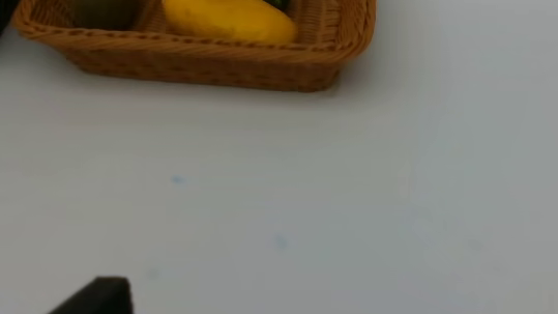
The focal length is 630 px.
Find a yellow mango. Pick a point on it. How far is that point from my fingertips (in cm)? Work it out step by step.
Where the fingertips would meet: pixel (346, 300), depth: about 12.0 cm
Yellow mango: pixel (217, 10), depth: about 53.7 cm
Ahead = object depth - fingertip depth = 53.7 - 12.0 = 41.7 cm
Right of the fingertips: about -10.1 cm
Down from the fingertips: about -14.2 cm
Distance = sqrt(ahead^2 + right^2 + down^2) = sqrt(41.7^2 + (-10.1)^2 + (-14.2)^2) = 45.2 cm
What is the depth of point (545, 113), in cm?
55.7
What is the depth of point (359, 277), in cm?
43.6
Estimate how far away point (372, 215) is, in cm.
47.3
